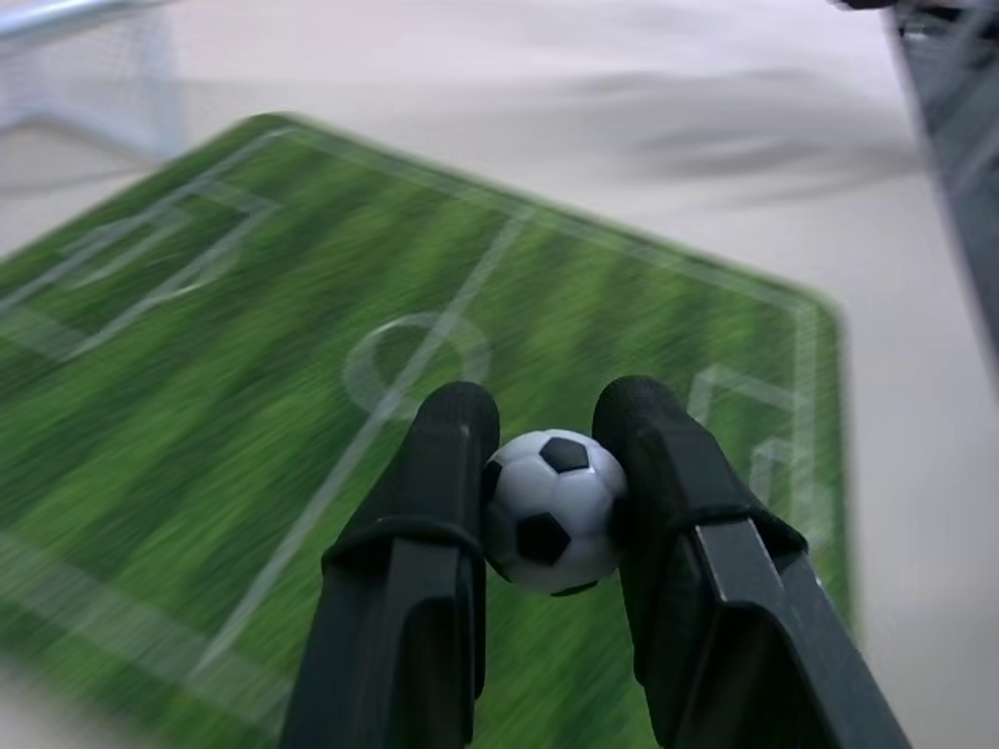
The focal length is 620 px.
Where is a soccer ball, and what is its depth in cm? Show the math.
Position in the image: (550, 509)
Endpoints: (552, 593), (557, 429)
Span in the image = √((557 - 552)² + (593 - 429)²) = 164 px
Actual span ≈ 2.1 cm
Distance = focal length · actual span / span in the image = 620 · 2.1 / 164 = 7.9 cm
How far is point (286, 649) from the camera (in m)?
0.115
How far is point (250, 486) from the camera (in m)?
0.138
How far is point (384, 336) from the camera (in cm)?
17.9
